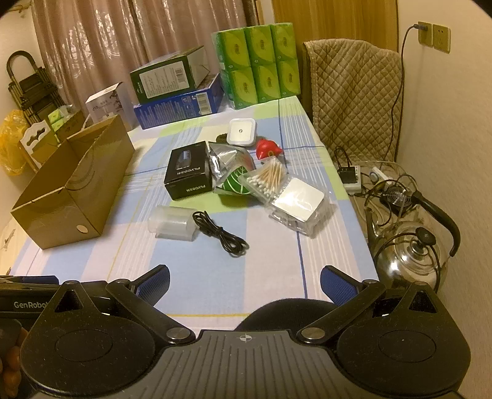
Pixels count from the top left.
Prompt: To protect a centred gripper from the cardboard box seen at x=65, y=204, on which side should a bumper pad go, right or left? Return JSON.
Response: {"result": "left"}

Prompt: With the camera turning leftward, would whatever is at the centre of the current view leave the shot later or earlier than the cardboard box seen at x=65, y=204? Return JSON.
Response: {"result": "earlier"}

